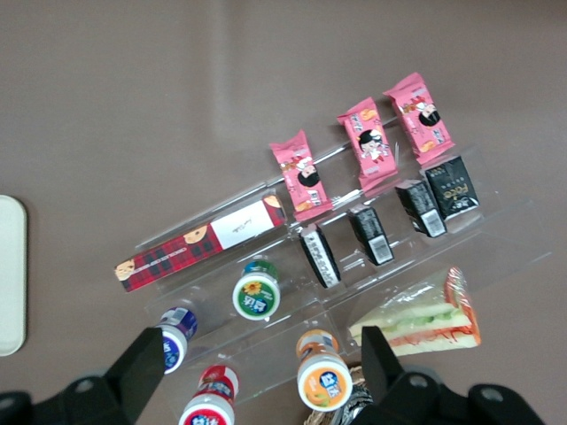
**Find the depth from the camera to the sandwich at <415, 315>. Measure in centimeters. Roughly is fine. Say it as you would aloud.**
Thirty-five centimetres.

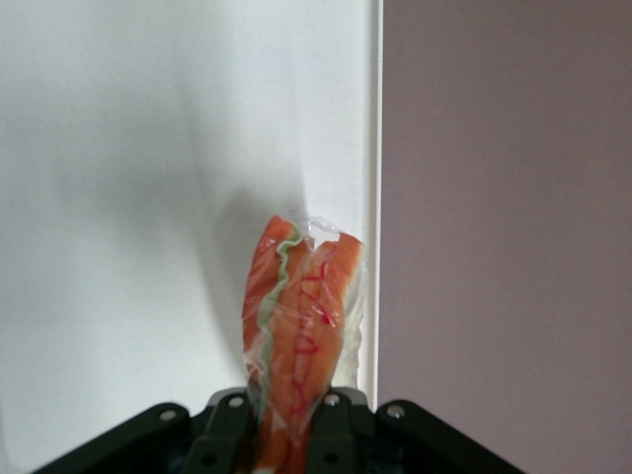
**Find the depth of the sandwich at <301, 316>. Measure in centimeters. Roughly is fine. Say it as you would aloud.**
Fourteen centimetres.

